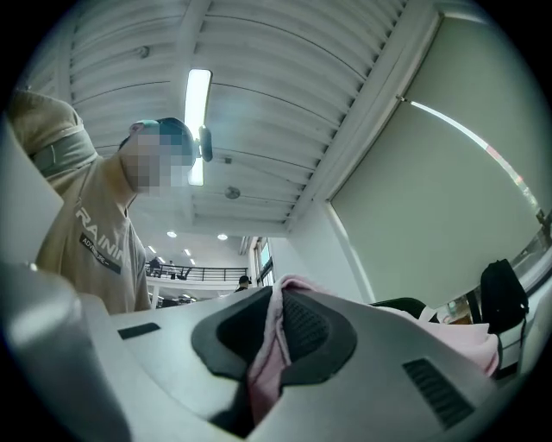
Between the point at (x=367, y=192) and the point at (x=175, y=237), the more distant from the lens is the point at (x=175, y=237).
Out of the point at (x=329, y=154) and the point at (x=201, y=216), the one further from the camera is the point at (x=201, y=216).
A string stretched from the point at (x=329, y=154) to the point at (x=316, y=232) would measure 1.20 meters.
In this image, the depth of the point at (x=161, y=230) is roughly 2.02 meters.
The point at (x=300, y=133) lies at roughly 1.47 meters from the camera.
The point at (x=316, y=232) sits 2.01 meters from the camera.
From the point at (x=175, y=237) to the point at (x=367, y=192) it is 7.18 meters.
